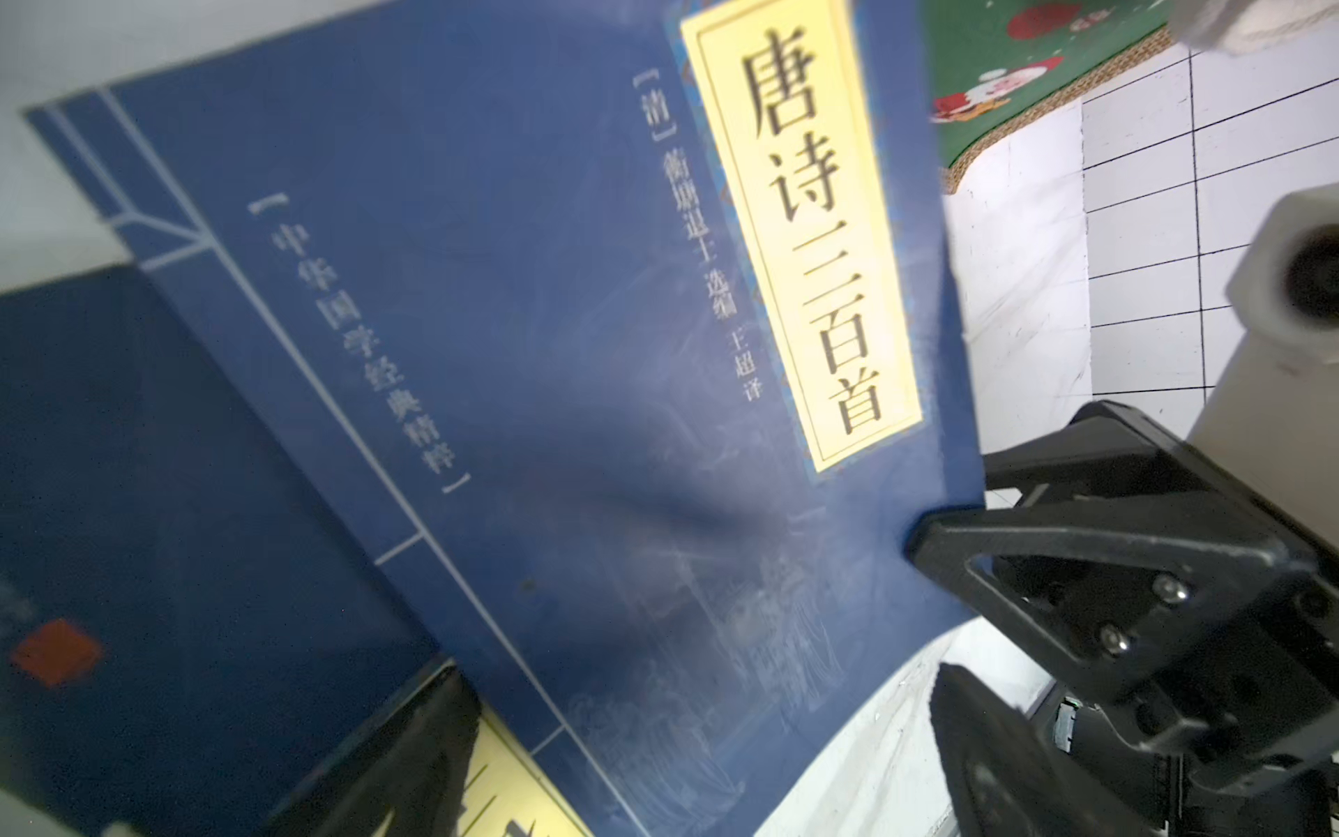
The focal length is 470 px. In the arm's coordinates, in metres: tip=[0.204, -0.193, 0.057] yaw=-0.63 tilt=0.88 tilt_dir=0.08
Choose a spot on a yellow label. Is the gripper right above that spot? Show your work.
Yellow label: at (774, 59)
Going straight down, the gripper lands at: (646, 660)
Error right in the picture ~ -0.005 m (measured parallel to the ground, though from here the point appears right of the landing spot)
Error up in the picture ~ 0.107 m
Picture right, in the arm's axes = (cos(yaw), sin(yaw)) = (cos(-0.63), sin(-0.63)) = (0.808, -0.589)
Picture up, in the arm's axes = (-sin(yaw), cos(yaw)) = (0.589, 0.808)
Move = error right * picture right + error up * picture up = -0.005 * (0.808, -0.589) + 0.107 * (0.589, 0.808) = (0.059, 0.089) m
New position = tip + move = (0.204, -0.193) + (0.059, 0.089) = (0.263, -0.104) m
Length of the move = sqrt(0.059**2 + 0.089**2) = 0.107 m
Lined up (within 0.02 m)? 0.107 >= 0.02, so no
